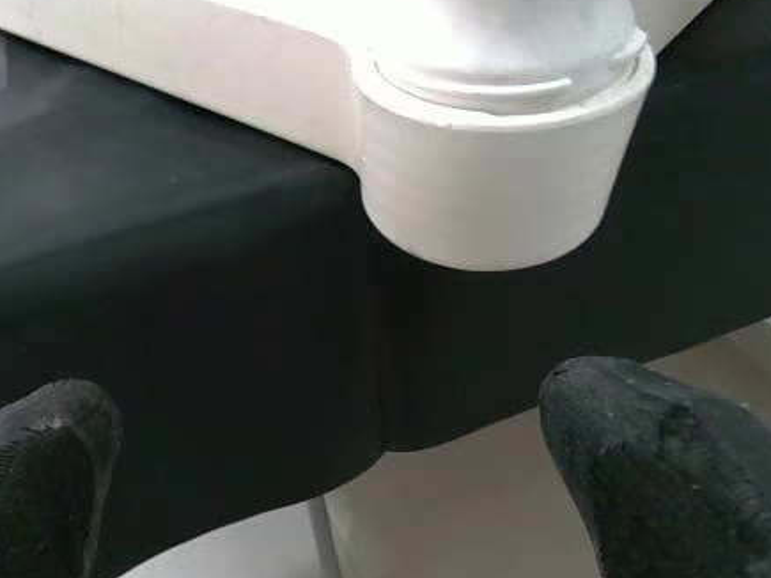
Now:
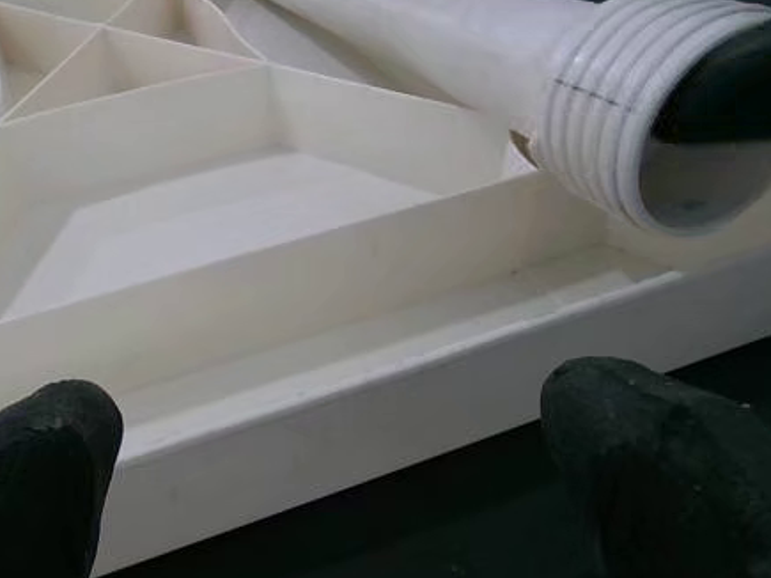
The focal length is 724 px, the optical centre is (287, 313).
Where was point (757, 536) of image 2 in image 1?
on the gripper
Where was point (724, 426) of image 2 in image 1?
on the gripper
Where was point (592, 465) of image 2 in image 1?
on the gripper
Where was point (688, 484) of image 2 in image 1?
on the gripper
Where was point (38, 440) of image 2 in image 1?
on the gripper
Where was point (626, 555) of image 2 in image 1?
on the gripper
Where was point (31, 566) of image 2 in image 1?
on the gripper
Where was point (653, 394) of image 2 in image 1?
on the gripper
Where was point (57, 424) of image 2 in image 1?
on the gripper
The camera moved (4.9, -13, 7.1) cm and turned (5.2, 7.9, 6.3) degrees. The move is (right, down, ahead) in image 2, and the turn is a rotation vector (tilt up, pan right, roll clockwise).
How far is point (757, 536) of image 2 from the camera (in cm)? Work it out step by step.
Match in image 1: it moves with the camera, so can't triangulate
Estimated depth ≈ 6.2 cm
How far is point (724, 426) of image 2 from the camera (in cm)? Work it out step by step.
Match in image 1: it moves with the camera, so can't triangulate
Estimated depth ≈ 7.2 cm
